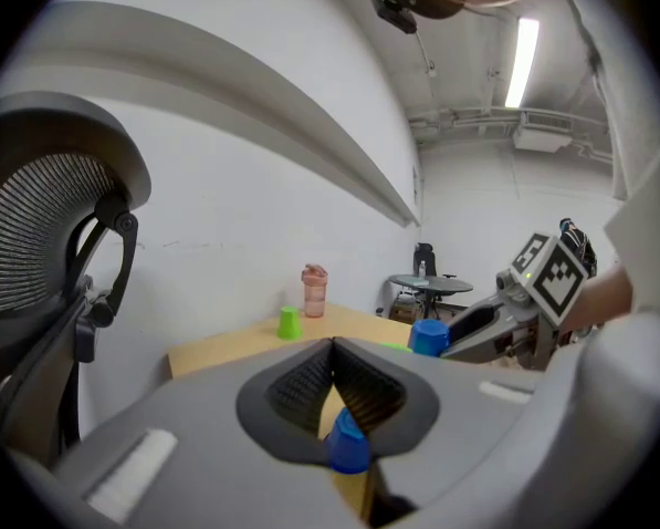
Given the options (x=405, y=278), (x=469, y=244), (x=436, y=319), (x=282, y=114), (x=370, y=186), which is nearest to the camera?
(x=282, y=114)

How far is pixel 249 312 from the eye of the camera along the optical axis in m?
0.50

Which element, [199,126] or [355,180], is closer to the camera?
[199,126]

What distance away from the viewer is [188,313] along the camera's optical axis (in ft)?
1.13

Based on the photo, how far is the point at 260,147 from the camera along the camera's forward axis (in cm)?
46.0

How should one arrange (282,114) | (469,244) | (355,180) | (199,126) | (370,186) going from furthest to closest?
(469,244), (370,186), (355,180), (282,114), (199,126)

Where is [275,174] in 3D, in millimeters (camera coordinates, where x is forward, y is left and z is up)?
(529, 192, 321)

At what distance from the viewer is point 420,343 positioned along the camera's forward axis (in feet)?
0.59

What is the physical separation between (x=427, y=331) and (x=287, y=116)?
0.75m

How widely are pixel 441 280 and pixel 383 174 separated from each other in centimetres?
115.6

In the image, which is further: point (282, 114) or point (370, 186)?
point (370, 186)

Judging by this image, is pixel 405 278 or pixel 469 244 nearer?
pixel 405 278

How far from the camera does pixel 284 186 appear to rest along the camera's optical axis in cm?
56.8

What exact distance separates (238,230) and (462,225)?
10.816 ft

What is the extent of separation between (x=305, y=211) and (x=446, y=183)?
3164mm

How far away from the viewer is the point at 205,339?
0.36 metres

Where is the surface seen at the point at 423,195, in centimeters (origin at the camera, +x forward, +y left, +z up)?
(278.4, -178.9, 129.6)

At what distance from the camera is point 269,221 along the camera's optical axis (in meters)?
0.54

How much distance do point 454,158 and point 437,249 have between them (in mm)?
1770

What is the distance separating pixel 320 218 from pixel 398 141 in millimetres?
1389

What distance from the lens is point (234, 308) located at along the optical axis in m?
0.46

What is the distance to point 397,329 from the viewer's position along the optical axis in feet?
1.65

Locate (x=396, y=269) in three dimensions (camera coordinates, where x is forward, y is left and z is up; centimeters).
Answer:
(200.2, -82.7, -6.5)
